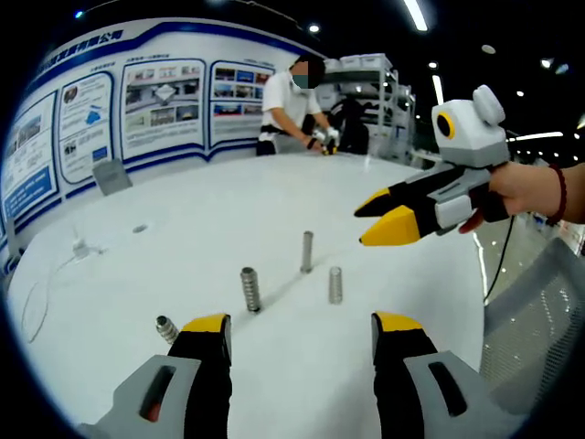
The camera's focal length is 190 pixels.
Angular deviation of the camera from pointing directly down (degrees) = 64
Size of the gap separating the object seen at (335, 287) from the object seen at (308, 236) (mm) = 25
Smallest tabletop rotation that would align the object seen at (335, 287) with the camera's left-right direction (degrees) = 83
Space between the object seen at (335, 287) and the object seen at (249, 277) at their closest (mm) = 78
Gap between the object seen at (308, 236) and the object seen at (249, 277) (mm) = 78
